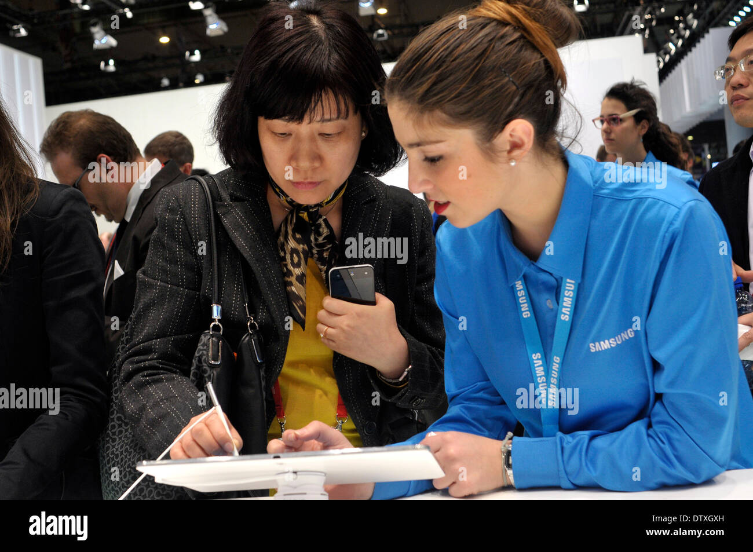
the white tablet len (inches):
11
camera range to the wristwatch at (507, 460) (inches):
46
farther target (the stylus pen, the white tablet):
stylus pen
